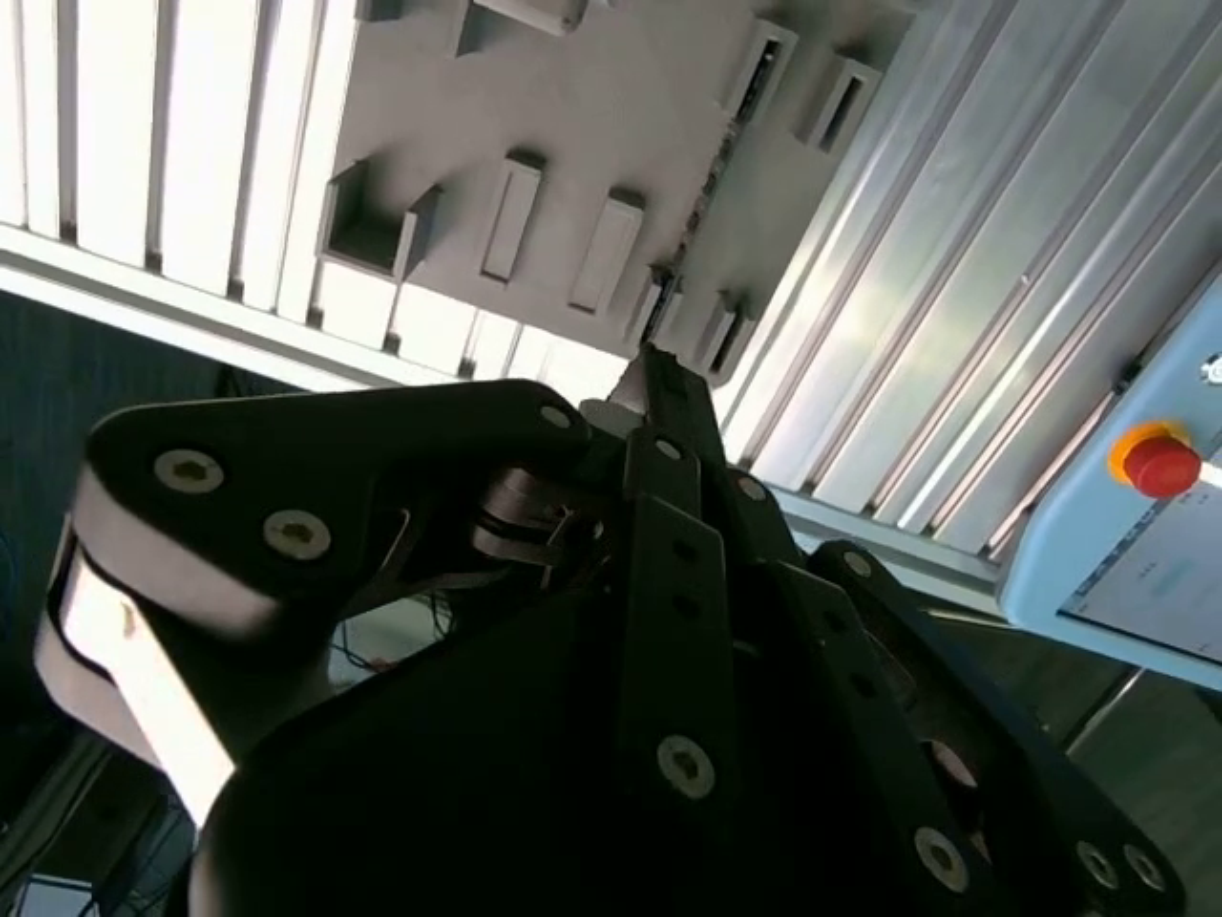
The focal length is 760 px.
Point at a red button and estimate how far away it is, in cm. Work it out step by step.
Location: (1159, 467)
Opposite edges: (1139, 444), (1185, 490)
Span in the image = √((1185 - 1139)² + (490 - 444)²) = 65 px
Physical span ≈ 2.9 cm
Depth = focal length × physical span / span in the image = 760 × 2.9 / 65 = 33.9 cm
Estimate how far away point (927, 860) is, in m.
0.068
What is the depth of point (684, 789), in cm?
6.5
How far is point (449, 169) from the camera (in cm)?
33.3
